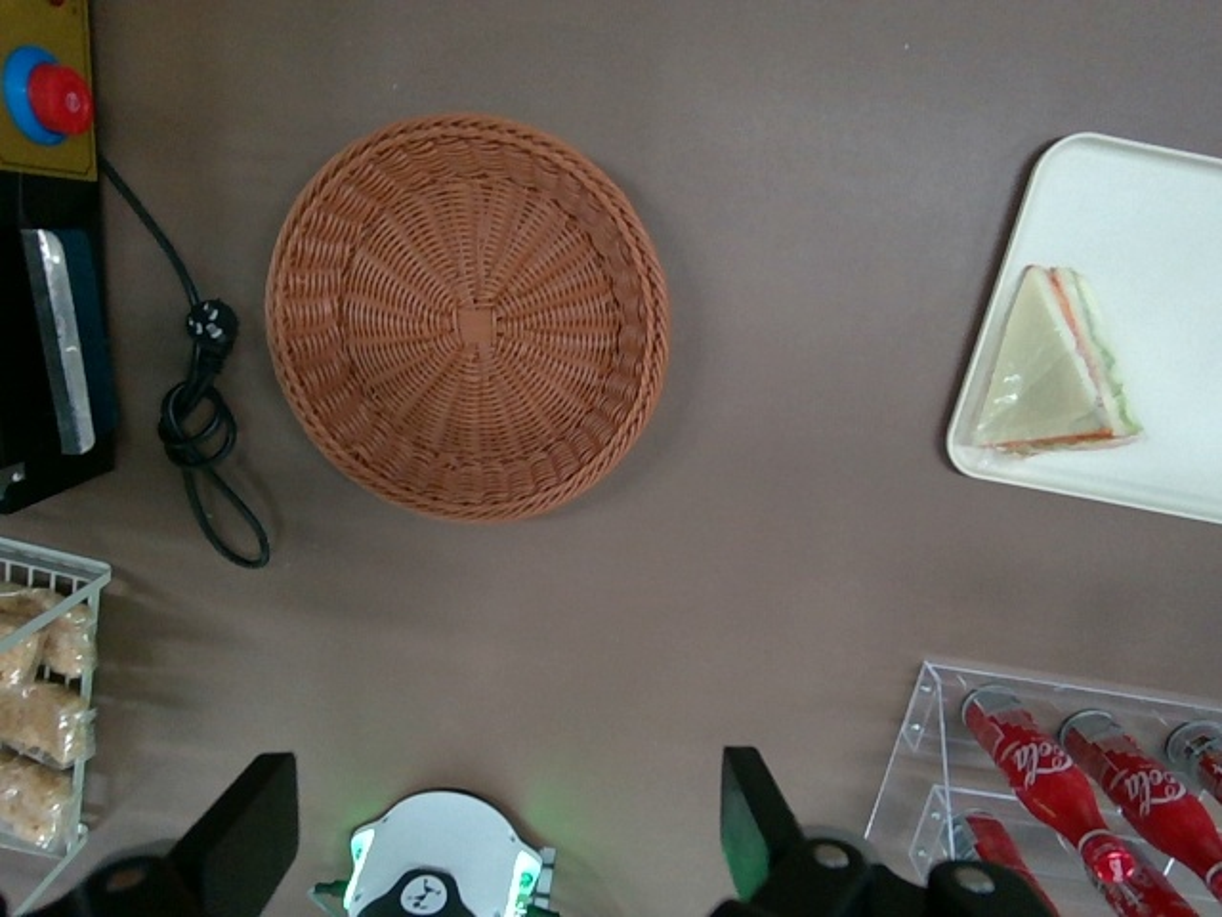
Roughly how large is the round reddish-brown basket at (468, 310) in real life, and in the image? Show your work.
True size: about 28.8 cm
Opposite edges: (467, 115), (467, 518)
Size in pixels = 518 - 115 = 403 px
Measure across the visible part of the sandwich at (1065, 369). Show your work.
True size: about 9.9 cm
Opposite edges: (999, 350), (1122, 386)
Size in pixels = sqrt((1122 - 999)^2 + (386 - 350)^2) = 128 px
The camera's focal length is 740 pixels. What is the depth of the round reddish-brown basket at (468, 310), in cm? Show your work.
Depth = focal length * true size / size in pixels = 740 * 28.8 / 403 = 52.9 cm
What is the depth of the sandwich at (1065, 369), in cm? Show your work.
Depth = focal length * true size / size in pixels = 740 * 9.9 / 128 = 57.2 cm
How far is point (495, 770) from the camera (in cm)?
70.6
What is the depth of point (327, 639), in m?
0.671
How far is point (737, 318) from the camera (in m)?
0.583
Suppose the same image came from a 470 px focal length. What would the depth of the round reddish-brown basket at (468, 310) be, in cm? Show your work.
Depth = focal length * true size / size in pixels = 470 * 28.8 / 403 = 33.6 cm
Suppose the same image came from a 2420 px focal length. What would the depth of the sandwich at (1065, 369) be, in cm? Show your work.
Depth = focal length * true size / size in pixels = 2420 * 9.9 / 128 = 187.2 cm
